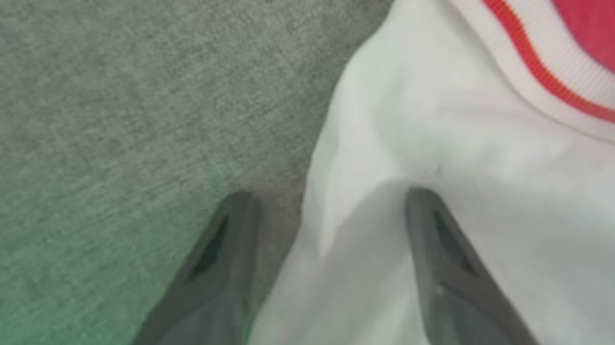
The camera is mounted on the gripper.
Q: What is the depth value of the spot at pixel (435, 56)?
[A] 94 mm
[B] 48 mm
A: A
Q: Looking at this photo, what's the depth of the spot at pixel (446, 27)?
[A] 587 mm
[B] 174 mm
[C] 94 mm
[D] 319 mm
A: C
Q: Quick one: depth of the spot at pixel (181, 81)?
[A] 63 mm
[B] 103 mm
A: B
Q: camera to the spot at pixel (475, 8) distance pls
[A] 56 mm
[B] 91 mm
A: B
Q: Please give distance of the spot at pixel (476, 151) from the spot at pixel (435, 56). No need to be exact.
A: 19 mm
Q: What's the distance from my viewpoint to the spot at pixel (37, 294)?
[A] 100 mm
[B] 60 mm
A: A
